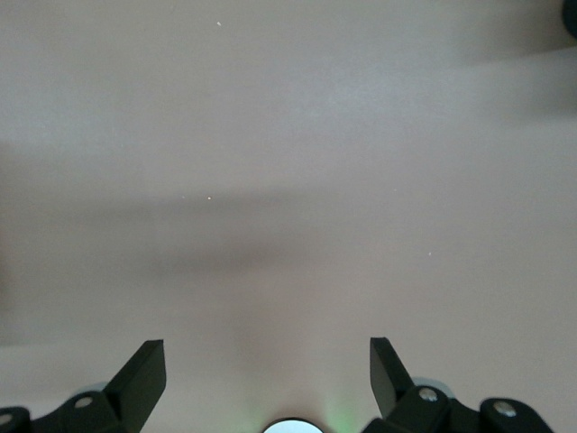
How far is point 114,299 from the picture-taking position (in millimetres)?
648

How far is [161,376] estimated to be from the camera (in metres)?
0.147

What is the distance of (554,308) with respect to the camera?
60.7 cm

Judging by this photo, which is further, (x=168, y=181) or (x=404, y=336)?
(x=404, y=336)

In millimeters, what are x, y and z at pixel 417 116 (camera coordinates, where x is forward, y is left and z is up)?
(550, -201, 160)

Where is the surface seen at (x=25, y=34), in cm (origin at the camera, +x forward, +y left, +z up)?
(55.4, 42.4, 29.3)

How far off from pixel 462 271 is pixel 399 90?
1.060 feet

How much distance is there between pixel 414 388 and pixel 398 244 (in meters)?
0.506

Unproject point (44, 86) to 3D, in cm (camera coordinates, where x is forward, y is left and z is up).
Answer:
(57.0, 40.6, 21.7)

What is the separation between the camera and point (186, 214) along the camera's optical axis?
605 millimetres

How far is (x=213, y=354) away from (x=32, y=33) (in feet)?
2.045

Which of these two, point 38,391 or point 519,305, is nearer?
point 519,305

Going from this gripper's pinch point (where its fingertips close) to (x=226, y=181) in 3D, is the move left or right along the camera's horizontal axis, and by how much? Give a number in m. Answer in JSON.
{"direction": "left", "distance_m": 0.097}

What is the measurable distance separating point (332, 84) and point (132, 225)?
0.415 meters

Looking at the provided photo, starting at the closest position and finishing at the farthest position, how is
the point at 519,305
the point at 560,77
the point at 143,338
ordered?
the point at 560,77 < the point at 519,305 < the point at 143,338

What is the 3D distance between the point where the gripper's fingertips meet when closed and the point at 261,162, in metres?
0.443

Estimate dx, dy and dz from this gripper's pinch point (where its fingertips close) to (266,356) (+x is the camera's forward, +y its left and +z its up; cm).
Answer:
(49.3, 3.5, -20.2)

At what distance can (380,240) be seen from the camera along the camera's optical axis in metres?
0.597

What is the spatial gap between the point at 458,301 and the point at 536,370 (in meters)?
0.204

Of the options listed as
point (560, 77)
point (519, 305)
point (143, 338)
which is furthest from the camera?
point (143, 338)

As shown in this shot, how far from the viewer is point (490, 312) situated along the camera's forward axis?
0.615 metres

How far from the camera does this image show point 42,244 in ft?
2.072

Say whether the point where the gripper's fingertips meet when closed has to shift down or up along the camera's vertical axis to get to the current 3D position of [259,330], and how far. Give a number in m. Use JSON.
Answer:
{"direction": "down", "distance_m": 0.149}

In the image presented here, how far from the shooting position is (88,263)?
63.5 centimetres

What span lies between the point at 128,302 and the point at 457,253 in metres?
0.599

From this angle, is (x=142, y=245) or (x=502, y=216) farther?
(x=142, y=245)

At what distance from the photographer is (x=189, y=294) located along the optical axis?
25.11 inches
